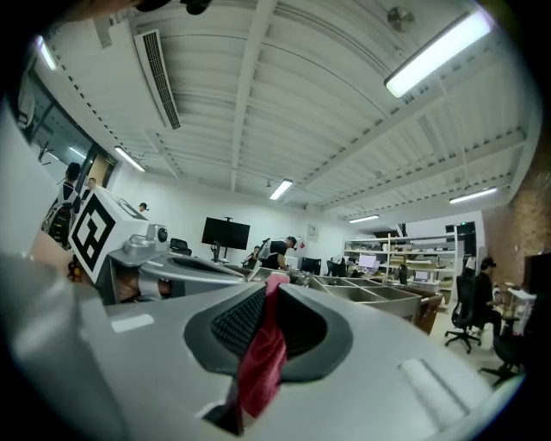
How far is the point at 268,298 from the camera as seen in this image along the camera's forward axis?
0.310 feet

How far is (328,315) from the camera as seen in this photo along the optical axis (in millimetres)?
57

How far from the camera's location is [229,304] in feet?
0.209

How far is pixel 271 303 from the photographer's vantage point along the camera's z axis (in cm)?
9.4

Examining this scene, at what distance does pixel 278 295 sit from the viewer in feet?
0.315

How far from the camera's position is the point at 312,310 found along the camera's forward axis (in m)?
0.065

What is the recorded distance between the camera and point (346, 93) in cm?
137.5

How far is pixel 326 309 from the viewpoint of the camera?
0.063 meters

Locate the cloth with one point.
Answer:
(262, 362)
